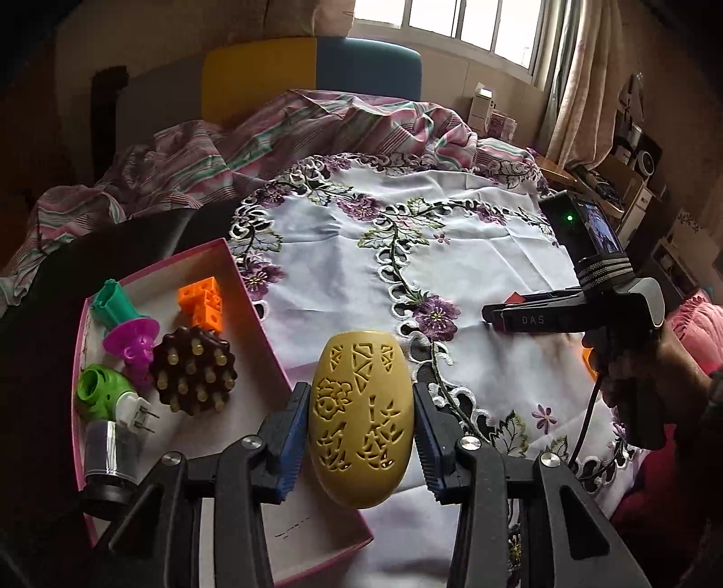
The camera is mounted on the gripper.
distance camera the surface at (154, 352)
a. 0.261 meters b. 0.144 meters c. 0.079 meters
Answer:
b.
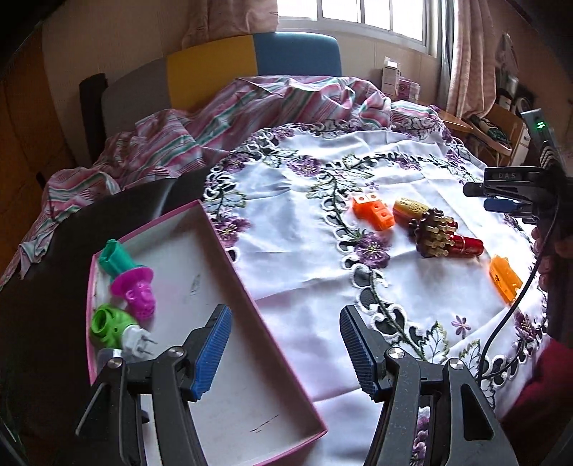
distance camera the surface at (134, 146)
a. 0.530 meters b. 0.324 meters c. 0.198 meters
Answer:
a.
